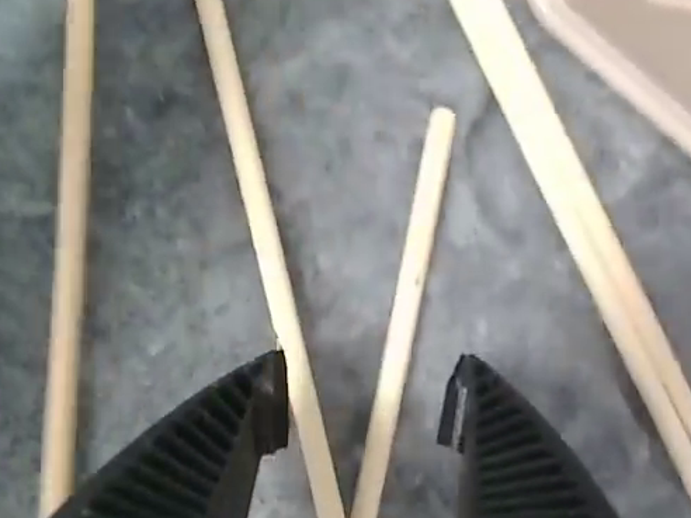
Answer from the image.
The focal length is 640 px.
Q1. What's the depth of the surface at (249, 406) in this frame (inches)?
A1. 4.4 inches

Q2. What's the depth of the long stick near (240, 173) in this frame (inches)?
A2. 5.7 inches

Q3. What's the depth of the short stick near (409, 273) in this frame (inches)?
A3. 5.9 inches

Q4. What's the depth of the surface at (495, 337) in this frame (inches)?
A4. 6.0 inches

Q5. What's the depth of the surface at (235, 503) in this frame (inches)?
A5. 4.0 inches

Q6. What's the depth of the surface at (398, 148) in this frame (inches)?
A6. 5.9 inches

